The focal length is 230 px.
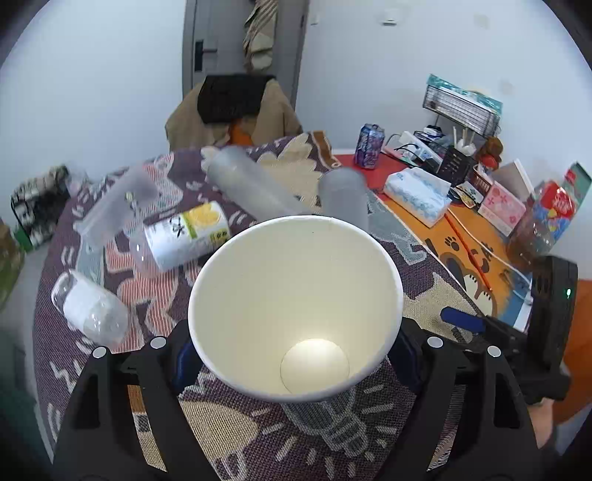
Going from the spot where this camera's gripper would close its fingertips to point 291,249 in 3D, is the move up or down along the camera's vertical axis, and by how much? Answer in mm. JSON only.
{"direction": "up", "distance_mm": 29}

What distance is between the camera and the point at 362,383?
202 millimetres

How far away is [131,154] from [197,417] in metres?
1.786

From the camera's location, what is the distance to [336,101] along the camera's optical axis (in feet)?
4.112

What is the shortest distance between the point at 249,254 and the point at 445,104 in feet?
2.686

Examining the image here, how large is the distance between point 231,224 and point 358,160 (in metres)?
0.386

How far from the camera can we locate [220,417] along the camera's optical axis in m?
0.159

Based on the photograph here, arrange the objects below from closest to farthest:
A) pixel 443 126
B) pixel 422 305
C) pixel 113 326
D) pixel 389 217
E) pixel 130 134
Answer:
pixel 113 326
pixel 422 305
pixel 389 217
pixel 443 126
pixel 130 134

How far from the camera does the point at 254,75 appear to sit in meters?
0.768

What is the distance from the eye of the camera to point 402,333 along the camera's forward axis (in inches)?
3.28

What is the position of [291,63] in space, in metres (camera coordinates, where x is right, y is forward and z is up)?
(-0.036, 1.385, 1.347)

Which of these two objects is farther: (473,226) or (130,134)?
(130,134)

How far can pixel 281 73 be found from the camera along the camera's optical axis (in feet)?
4.663

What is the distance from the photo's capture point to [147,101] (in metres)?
1.102

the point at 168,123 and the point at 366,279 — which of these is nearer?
the point at 366,279

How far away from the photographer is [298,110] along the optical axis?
5.453 ft

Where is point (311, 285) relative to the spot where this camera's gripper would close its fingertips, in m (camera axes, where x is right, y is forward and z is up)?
(0.008, -0.018, 0.011)

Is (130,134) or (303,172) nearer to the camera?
(303,172)

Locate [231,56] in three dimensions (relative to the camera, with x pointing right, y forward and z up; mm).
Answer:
(-450, 1167, 1255)

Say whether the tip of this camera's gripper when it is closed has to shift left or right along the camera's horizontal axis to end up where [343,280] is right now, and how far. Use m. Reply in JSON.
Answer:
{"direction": "right", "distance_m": 0.023}

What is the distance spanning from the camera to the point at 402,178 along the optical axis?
1.461 feet

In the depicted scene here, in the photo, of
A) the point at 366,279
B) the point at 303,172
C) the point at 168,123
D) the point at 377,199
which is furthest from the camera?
the point at 168,123

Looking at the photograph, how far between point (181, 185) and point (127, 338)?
1.039ft

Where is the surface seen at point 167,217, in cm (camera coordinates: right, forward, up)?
(-22.0, 34.5, 3.4)

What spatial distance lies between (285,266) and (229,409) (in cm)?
17.4

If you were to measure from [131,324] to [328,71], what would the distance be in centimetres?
161.3

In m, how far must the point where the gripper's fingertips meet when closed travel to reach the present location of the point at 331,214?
0.201
